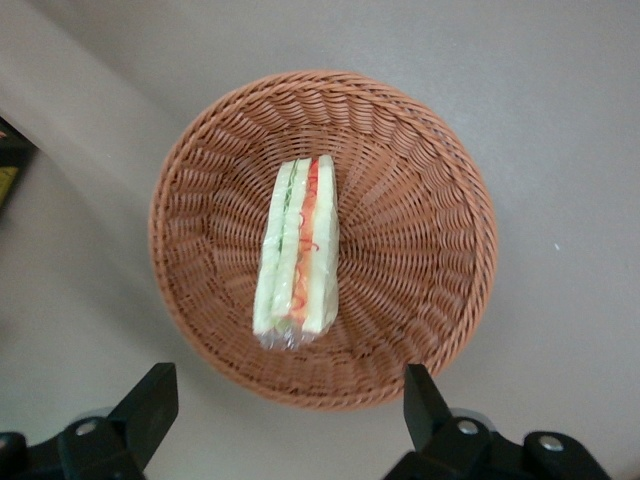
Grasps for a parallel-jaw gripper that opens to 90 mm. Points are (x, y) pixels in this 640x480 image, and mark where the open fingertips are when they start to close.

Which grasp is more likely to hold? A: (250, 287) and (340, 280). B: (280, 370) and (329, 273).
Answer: A

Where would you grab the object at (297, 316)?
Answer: [[236, 285], [355, 281]]

